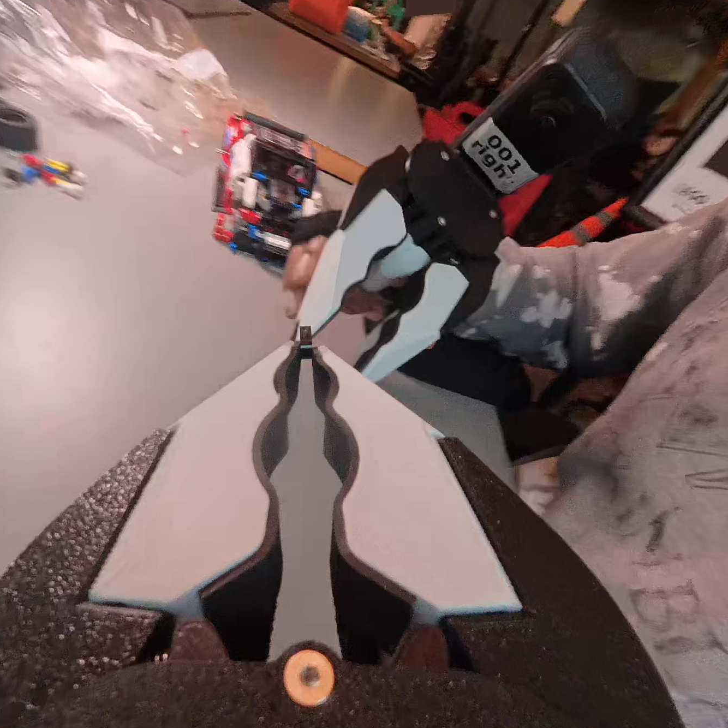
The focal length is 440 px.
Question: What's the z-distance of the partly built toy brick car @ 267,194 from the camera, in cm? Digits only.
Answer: 47.2

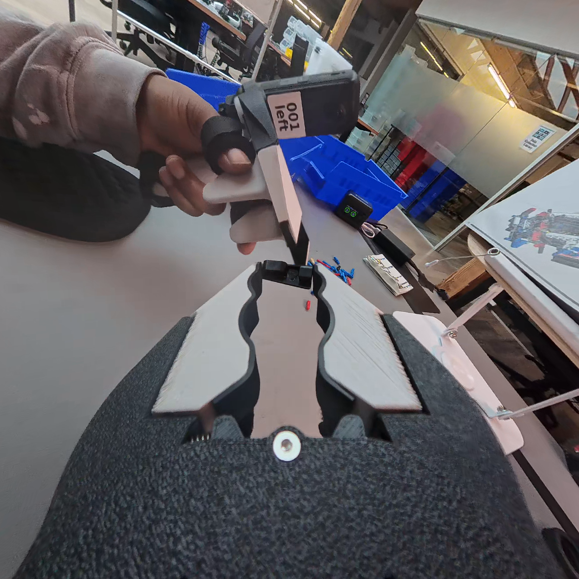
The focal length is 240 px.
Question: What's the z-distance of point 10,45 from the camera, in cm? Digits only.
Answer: 17.7

